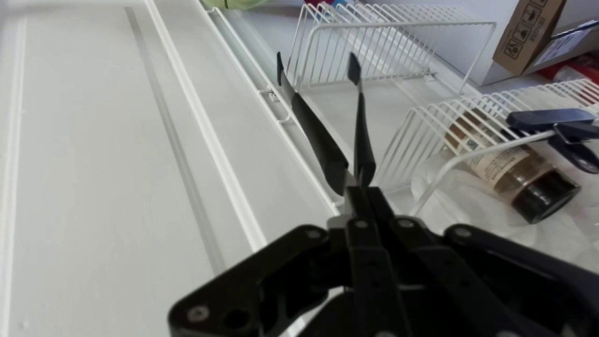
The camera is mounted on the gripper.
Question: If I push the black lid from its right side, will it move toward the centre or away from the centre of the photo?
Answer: Toward the centre.

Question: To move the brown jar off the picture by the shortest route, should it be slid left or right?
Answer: Right.

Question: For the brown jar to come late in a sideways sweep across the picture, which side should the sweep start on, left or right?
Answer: Left.

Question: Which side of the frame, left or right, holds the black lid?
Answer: Right.

